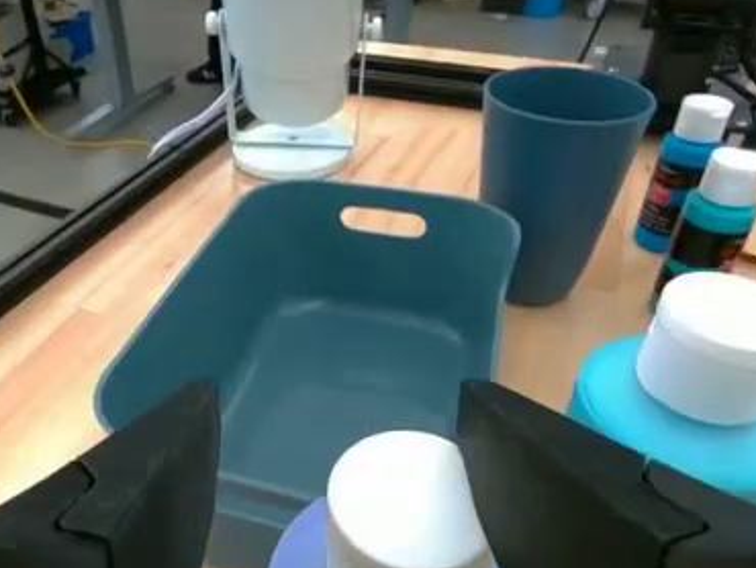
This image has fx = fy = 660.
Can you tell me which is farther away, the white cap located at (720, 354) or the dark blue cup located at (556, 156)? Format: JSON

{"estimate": "dark blue cup"}

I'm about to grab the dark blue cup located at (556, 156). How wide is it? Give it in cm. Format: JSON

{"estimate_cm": 6.9}

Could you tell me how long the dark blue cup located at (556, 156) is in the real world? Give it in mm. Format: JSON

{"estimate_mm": 131}

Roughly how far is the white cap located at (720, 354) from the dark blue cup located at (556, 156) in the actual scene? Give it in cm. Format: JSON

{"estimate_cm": 21.4}

